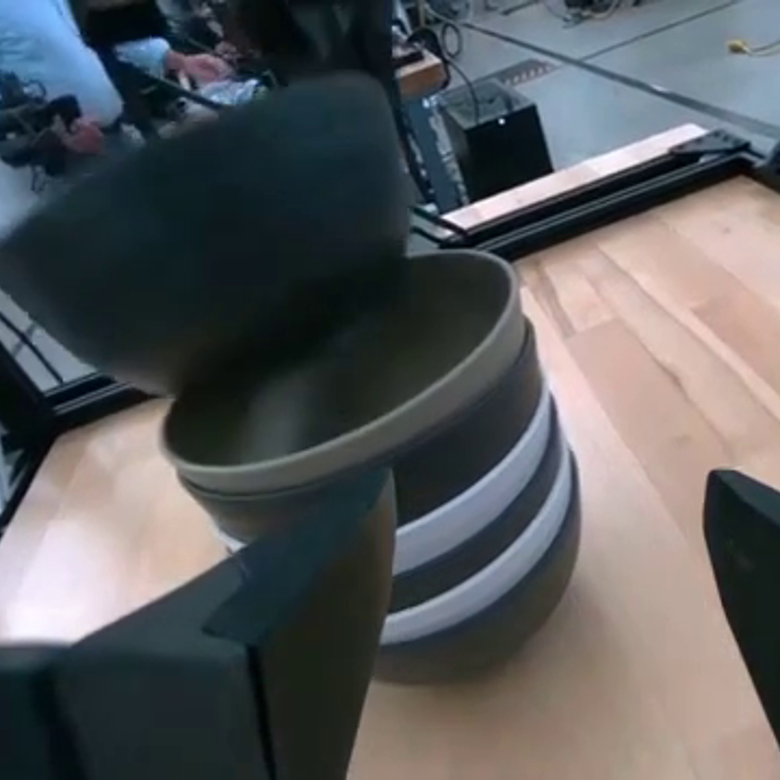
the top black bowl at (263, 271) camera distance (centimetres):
21
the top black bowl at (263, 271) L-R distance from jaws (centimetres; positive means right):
-8
